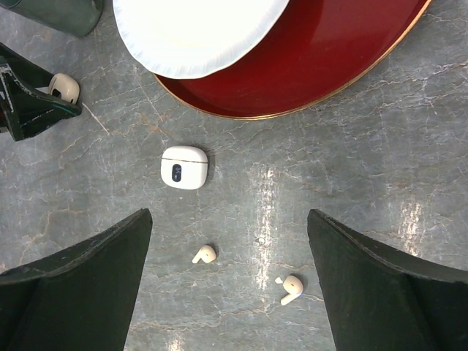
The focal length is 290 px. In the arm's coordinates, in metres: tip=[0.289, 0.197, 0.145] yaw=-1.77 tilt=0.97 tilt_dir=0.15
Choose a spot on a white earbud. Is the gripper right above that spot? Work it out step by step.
White earbud: pixel (293, 285)
Where the gripper would land: (293, 200)
Offset right in the picture: about 0.002 m
Offset up in the picture: about -0.076 m
Picture right, in the arm's axes = (cos(yaw), sin(yaw)) = (cos(-1.77), sin(-1.77)) = (-0.198, -0.980)
Picture up, in the arm's axes = (-sin(yaw), cos(yaw)) = (0.980, -0.198)
Move = offset right * picture right + offset up * picture up = 0.002 * (-0.198, -0.980) + (-0.076) * (0.980, -0.198) = (-0.075, 0.013) m
Target = tip + move = (0.289, 0.197) + (-0.075, 0.013) = (0.214, 0.210) m
Length of the move = sqrt((-0.075)^2 + 0.013^2) = 0.076 m
Lined up (within 0.02 m)? 0.076 >= 0.02, so no
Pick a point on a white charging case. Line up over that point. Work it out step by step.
White charging case: pixel (184, 164)
Where the gripper would land: (293, 200)
Offset right in the picture: about -0.105 m
Offset up in the picture: about 0.036 m
Picture right, in the arm's axes = (cos(yaw), sin(yaw)) = (cos(-1.77), sin(-1.77)) = (-0.198, -0.980)
Picture up, in the arm's axes = (-sin(yaw), cos(yaw)) = (0.980, -0.198)
Move = offset right * picture right + offset up * picture up = -0.105 * (-0.198, -0.980) + 0.036 * (0.980, -0.198) = (0.056, 0.096) m
Target = tip + move = (0.289, 0.197) + (0.056, 0.096) = (0.345, 0.293) m
Length of the move = sqrt(0.056^2 + 0.096^2) = 0.111 m
Lined up already (within 0.02 m)? 0.111 >= 0.02, so no
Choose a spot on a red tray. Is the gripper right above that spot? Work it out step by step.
Red tray: pixel (322, 44)
Where the gripper would land: (293, 200)
Offset right in the picture: about 0.029 m
Offset up in the picture: about 0.139 m
Picture right, in the arm's axes = (cos(yaw), sin(yaw)) = (cos(-1.77), sin(-1.77)) = (-0.198, -0.980)
Picture up, in the arm's axes = (-sin(yaw), cos(yaw)) = (0.980, -0.198)
Move = offset right * picture right + offset up * picture up = 0.029 * (-0.198, -0.980) + 0.139 * (0.980, -0.198) = (0.130, -0.056) m
Target = tip + move = (0.289, 0.197) + (0.130, -0.056) = (0.419, 0.141) m
Length of the move = sqrt(0.130^2 + (-0.056)^2) = 0.142 m
Lined up (within 0.02 m)? 0.142 >= 0.02, so no
